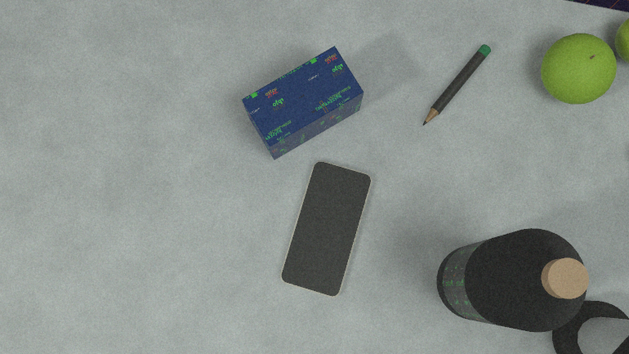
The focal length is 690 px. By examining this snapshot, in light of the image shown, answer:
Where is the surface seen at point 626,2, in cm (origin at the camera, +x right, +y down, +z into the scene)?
(60.5, -33.9, 134.5)

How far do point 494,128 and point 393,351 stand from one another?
0.973ft

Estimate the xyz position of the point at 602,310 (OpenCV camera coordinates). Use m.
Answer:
(0.324, 0.150, 0.778)

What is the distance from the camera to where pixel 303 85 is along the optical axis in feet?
2.54

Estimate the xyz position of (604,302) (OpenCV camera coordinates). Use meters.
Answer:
(0.328, 0.142, 0.783)

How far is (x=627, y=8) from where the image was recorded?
1369 millimetres

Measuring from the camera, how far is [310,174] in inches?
32.79

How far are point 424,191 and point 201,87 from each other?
0.31 metres

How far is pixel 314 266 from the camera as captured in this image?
813 mm

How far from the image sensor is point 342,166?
0.83 metres

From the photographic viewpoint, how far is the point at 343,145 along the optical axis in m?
0.84

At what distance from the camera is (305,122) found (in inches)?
30.17

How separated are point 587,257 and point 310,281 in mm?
332

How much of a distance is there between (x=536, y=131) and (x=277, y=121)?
32.4 cm

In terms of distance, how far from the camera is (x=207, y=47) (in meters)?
0.87

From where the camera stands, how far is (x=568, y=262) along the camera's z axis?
0.51 meters

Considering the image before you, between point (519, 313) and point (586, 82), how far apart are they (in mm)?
340
